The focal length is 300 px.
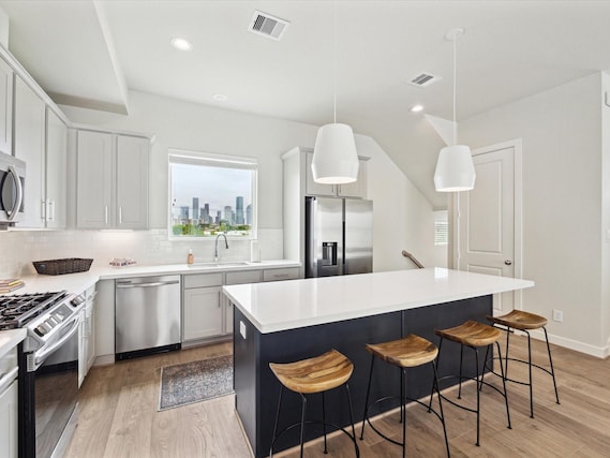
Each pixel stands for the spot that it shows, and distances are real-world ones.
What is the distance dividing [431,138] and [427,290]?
10.9 feet

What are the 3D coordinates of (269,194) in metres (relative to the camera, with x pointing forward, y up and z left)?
(4.39, 0.50, 0.51)

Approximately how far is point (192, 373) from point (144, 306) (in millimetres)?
865

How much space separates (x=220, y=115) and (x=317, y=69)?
5.27 ft

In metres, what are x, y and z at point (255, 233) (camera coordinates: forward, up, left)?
(4.29, -0.06, 0.70)

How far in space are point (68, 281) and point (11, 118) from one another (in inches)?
49.1

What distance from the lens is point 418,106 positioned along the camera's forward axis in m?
3.99

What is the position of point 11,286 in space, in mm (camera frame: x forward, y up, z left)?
(2102, -403, 2042)

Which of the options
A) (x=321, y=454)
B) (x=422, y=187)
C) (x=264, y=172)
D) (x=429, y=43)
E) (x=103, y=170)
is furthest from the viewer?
(x=422, y=187)

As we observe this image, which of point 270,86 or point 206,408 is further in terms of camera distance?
point 270,86

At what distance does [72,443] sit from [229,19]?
314cm

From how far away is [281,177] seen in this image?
4469mm

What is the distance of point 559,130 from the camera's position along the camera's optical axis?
3.42 meters

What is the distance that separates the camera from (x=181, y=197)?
3.92m

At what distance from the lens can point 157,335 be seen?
3.15 meters

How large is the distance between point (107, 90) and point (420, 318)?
11.8 ft

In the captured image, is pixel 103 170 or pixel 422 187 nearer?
pixel 103 170

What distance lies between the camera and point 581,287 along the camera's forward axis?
327 centimetres

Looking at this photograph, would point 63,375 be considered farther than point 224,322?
No

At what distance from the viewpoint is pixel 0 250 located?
2.45 m

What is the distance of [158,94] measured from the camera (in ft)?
12.1

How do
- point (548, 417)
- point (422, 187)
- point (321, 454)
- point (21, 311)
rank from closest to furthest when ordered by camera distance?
point (21, 311) < point (321, 454) < point (548, 417) < point (422, 187)

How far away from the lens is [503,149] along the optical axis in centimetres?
394
